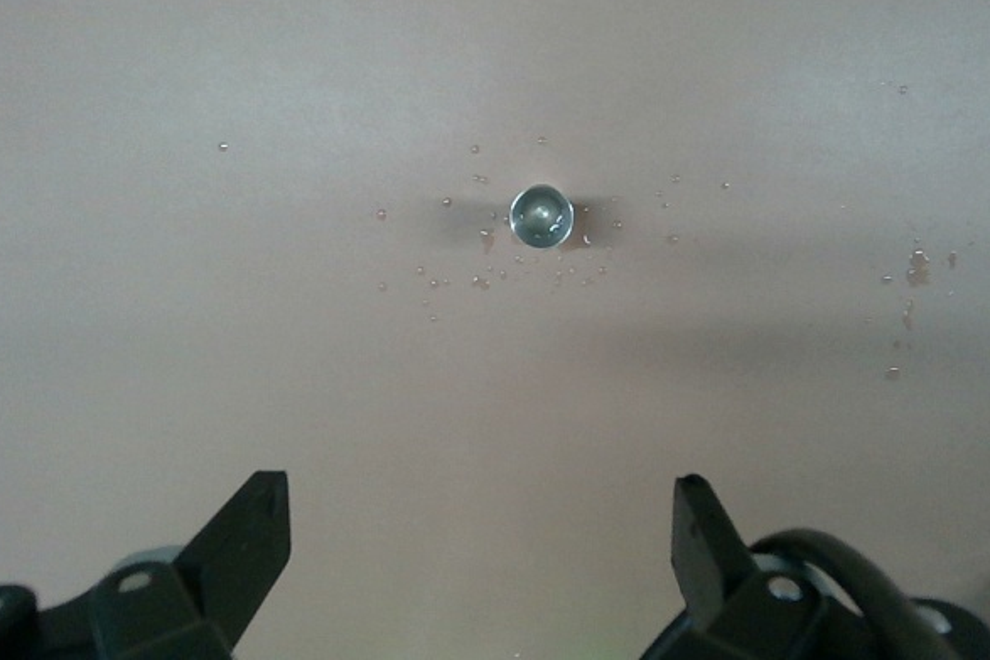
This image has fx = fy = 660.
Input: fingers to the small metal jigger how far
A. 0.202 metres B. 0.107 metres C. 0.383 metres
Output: C
